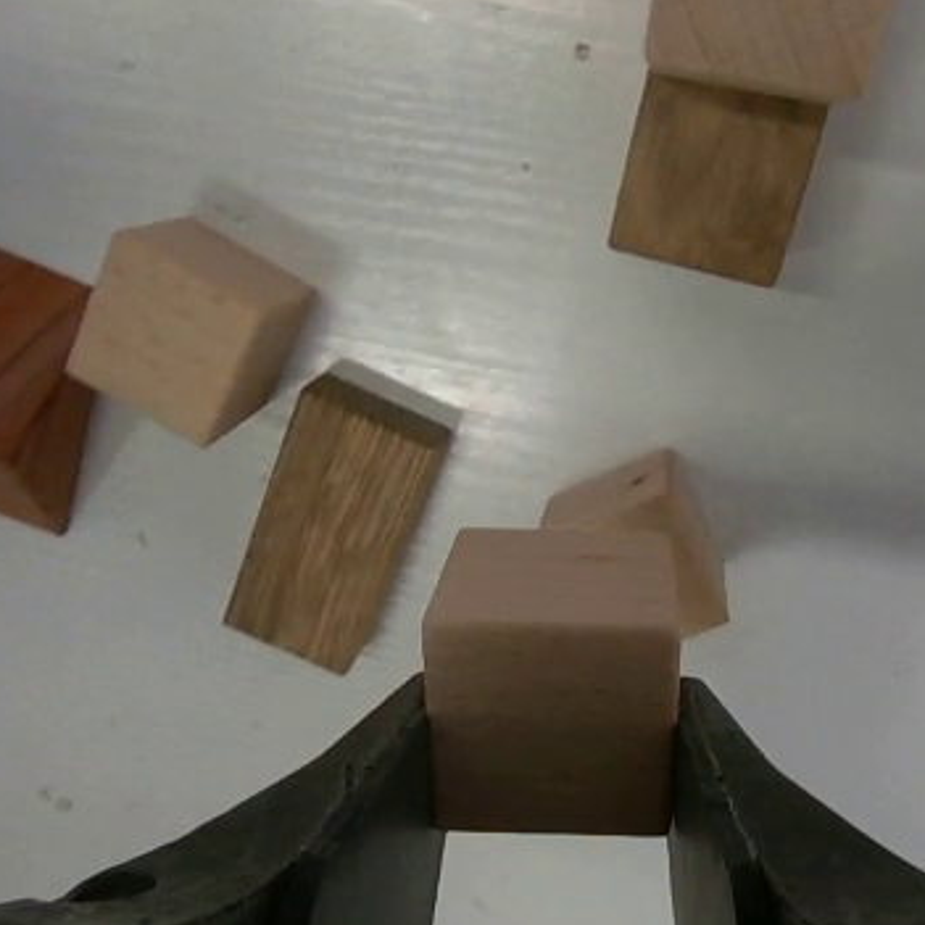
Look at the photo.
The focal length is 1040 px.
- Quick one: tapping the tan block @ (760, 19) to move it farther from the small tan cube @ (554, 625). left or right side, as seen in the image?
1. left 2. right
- 1
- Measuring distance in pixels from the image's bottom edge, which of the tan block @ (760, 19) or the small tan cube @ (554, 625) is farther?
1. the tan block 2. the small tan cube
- 1
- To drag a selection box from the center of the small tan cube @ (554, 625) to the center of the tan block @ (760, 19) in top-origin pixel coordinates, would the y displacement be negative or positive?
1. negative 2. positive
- 1
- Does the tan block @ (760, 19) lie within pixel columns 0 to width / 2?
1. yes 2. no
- 2
